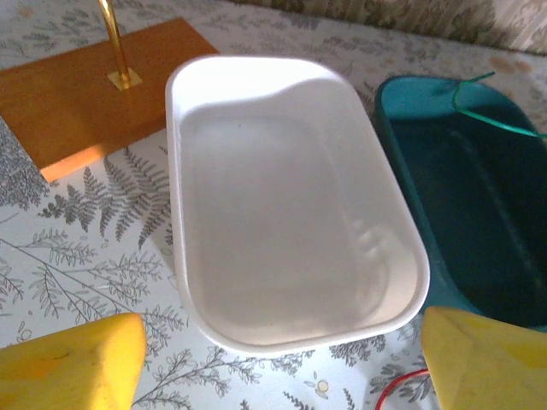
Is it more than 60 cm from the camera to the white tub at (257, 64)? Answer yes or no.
no
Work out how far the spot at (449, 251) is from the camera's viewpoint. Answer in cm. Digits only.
30.5
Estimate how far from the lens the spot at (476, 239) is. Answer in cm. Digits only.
31.8
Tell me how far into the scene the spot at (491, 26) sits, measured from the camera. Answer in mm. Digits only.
504
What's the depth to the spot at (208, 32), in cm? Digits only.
40.5
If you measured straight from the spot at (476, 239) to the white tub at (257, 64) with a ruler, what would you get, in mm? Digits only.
264
